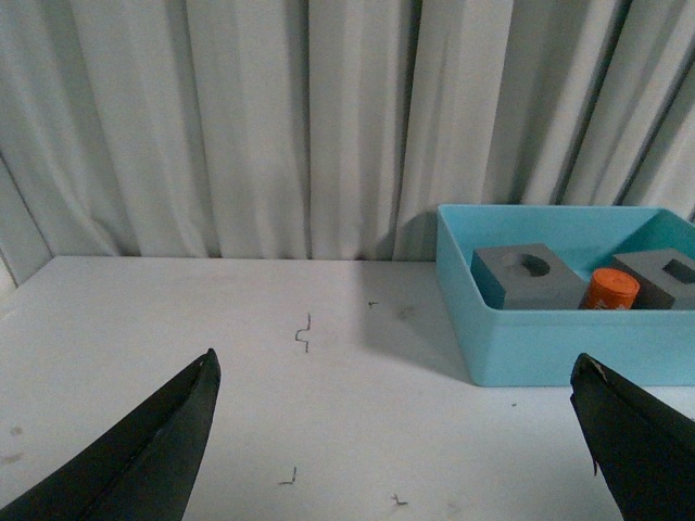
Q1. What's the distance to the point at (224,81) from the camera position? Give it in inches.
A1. 19.7 in.

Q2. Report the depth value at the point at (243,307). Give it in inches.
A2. 21.7 in.

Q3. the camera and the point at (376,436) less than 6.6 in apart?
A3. No.

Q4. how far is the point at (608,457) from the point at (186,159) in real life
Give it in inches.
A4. 22.6 in.

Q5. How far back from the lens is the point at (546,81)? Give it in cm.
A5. 51.8 cm.

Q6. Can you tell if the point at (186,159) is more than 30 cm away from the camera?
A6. Yes.

